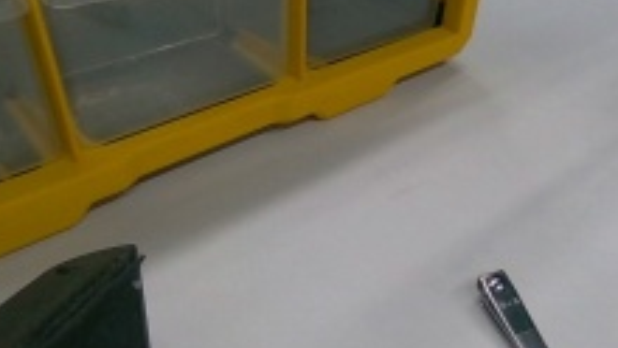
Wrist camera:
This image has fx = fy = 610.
Query: From the camera's point of view, is the nail clipper at pixel (526, 332) or pixel (1, 262) farther away?
(a) pixel (1, 262) (b) the nail clipper at pixel (526, 332)
Result: a
Query: Pick the nearer of pixel (80, 164) and pixel (605, 110).
(a) pixel (605, 110) (b) pixel (80, 164)
Result: b
Query: Depth-wise, which is further back, pixel (389, 54) or pixel (301, 340)?
(a) pixel (389, 54) (b) pixel (301, 340)
Result: a
Query: How much farther off is pixel (529, 186) than pixel (127, 26)?
(a) 11 millimetres (b) 23 millimetres (c) 97 millimetres (d) 47 millimetres
Result: d
